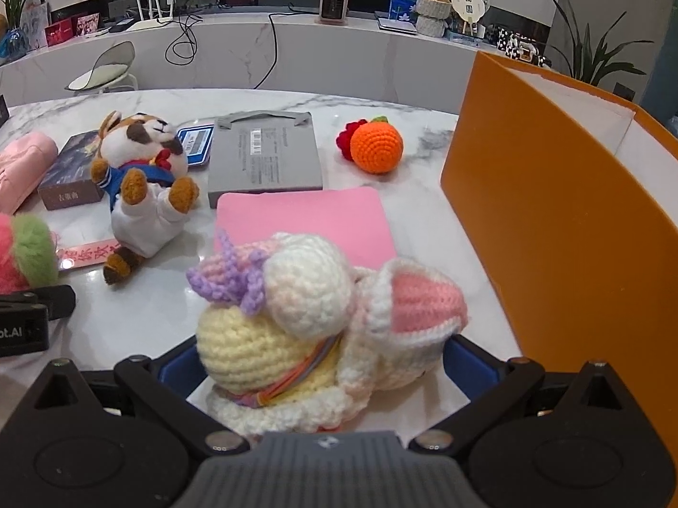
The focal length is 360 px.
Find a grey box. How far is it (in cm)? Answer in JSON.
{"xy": [265, 156], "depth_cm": 25.3}
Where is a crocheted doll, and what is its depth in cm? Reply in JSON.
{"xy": [318, 313], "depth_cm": 10.1}
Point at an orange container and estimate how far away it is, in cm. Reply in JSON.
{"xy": [551, 227], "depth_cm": 15.8}
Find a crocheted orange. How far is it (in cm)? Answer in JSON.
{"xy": [377, 146], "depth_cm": 26.3}
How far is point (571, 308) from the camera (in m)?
0.144
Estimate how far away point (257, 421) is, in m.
0.103
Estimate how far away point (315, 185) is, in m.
0.246
